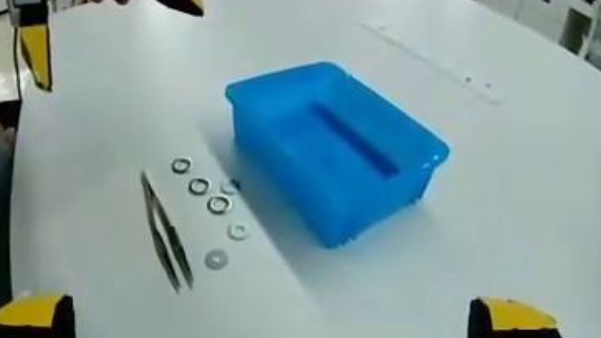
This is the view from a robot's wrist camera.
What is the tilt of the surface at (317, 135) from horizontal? 1°
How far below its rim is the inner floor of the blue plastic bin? 5.1 cm
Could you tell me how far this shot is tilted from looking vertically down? 47°
